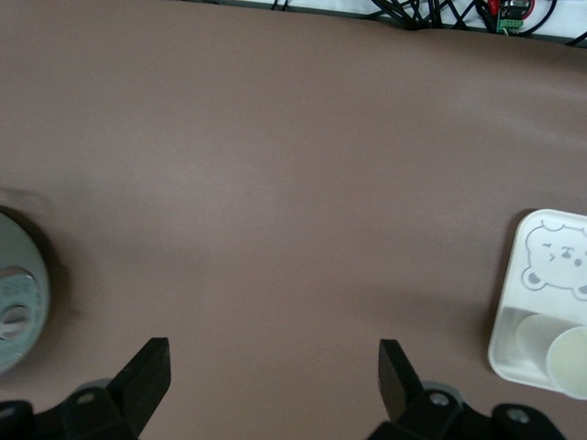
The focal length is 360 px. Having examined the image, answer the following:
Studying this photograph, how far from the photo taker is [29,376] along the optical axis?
516 mm

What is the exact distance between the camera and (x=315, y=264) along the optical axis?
47.4cm

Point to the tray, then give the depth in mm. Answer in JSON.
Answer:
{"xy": [541, 275], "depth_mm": 445}

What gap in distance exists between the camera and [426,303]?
0.463 m

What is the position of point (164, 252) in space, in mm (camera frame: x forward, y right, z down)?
(491, -182, 40)

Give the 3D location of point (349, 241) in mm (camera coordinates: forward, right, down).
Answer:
(469, 70, 23)

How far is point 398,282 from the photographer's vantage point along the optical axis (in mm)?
465

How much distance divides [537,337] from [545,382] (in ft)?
0.306

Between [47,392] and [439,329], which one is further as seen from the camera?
[47,392]

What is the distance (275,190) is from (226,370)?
0.258 metres

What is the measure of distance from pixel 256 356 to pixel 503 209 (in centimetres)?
37.8

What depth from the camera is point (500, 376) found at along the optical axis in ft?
1.467

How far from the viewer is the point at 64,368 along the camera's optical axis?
0.510m

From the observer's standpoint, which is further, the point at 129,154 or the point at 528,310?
the point at 129,154

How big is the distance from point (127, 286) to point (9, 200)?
0.708ft

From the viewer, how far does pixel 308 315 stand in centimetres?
47.7

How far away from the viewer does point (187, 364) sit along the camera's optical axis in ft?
1.620
